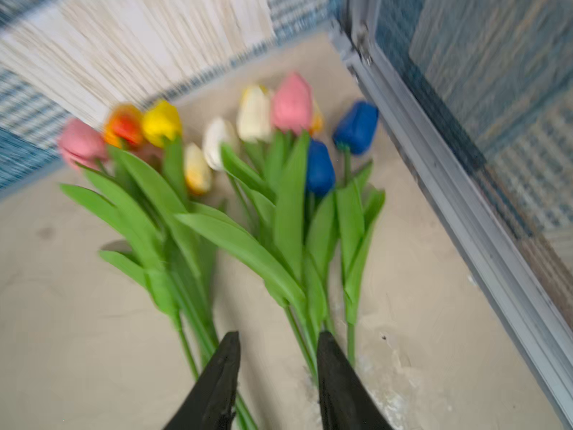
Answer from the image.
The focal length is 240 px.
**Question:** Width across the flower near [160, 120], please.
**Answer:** To fit around the flower near [160, 120], the fingers should spread 0.035m.

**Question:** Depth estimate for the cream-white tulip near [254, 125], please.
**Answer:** In this image, the depth of the cream-white tulip near [254, 125] is roughly 0.200m.

